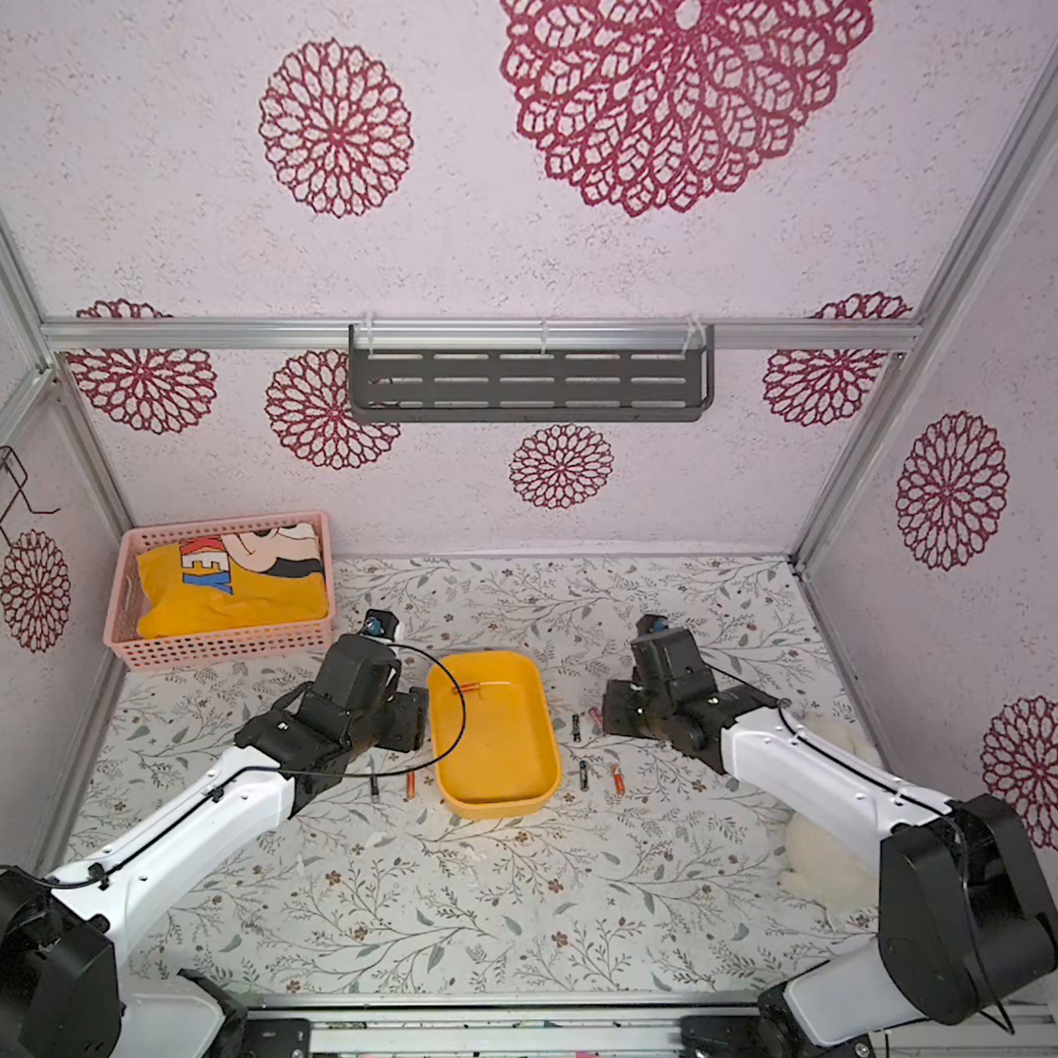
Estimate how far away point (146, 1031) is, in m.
0.542
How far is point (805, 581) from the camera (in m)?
1.285
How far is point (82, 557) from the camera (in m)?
1.092
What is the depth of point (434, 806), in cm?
94.8
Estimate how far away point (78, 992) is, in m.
0.404
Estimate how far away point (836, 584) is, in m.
1.232
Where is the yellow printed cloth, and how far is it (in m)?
(271, 570), 1.131 m
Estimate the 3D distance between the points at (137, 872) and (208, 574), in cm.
70.9
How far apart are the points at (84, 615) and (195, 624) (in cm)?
19.6
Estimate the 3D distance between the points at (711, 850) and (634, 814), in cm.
10.3
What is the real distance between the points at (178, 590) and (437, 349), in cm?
51.9
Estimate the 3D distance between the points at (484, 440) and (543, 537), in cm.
23.7
